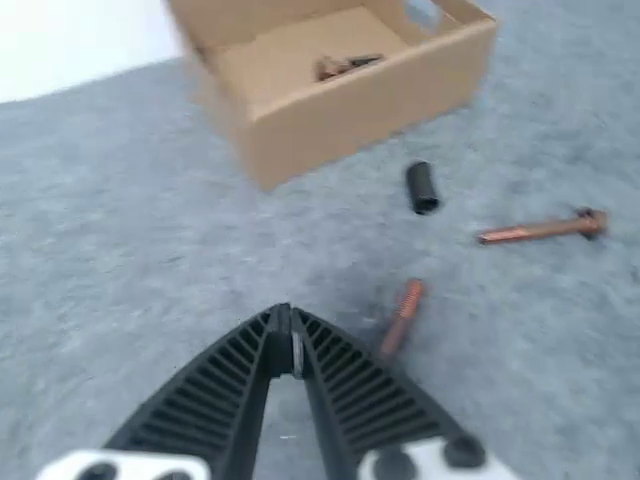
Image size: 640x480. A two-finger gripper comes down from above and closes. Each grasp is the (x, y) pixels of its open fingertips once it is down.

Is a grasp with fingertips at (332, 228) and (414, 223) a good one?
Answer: No

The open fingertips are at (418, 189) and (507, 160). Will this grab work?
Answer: No

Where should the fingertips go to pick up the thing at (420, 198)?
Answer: [[391, 195], [448, 187]]

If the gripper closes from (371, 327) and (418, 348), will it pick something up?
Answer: Yes

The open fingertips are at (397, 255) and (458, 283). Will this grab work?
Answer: No

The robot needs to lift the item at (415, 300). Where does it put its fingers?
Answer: [[376, 306], [430, 331]]

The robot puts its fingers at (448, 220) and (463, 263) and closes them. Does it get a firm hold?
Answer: No

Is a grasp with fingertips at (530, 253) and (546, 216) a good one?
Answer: No

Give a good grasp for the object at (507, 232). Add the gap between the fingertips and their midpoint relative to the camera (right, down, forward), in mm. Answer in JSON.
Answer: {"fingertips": [[530, 213], [547, 256]], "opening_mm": 33, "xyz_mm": [141, -4, 289]}

